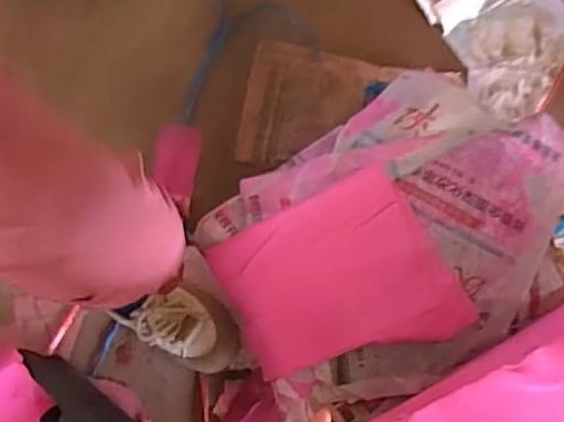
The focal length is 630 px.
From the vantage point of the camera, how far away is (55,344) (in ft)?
3.186

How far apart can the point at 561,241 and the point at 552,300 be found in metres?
0.069

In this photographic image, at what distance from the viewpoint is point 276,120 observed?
3.386ft

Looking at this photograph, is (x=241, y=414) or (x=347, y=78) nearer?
(x=241, y=414)

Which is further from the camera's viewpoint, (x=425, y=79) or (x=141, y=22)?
(x=141, y=22)

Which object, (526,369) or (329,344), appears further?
(329,344)

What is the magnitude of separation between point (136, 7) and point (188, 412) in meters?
0.629

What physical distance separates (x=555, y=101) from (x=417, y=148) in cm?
45.8

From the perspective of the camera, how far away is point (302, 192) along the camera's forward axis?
703 mm

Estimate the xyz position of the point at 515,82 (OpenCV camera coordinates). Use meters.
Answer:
(0.381, -0.203, 1.042)

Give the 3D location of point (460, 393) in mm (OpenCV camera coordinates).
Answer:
(161, 163, 537)

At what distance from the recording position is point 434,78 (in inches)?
29.37

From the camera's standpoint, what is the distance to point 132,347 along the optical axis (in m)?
0.968

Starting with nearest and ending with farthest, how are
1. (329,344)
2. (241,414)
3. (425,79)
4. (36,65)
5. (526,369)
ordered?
(526,369) < (329,344) < (425,79) < (241,414) < (36,65)

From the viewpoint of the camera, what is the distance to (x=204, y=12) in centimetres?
107.0

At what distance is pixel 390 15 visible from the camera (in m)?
1.061

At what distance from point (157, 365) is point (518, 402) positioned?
1.947ft

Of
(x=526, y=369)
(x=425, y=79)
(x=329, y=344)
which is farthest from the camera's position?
(x=425, y=79)

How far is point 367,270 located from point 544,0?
657 millimetres

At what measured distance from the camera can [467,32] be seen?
1056mm

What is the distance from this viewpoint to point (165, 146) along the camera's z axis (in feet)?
3.367

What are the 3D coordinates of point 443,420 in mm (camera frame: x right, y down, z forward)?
(144, 186, 531)

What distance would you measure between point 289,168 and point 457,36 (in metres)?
0.493
